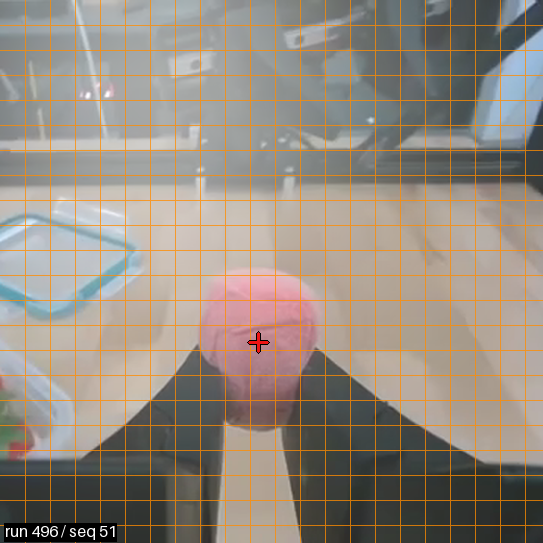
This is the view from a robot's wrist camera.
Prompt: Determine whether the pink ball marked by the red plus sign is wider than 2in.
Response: no

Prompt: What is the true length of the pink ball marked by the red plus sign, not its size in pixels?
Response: 1.2in

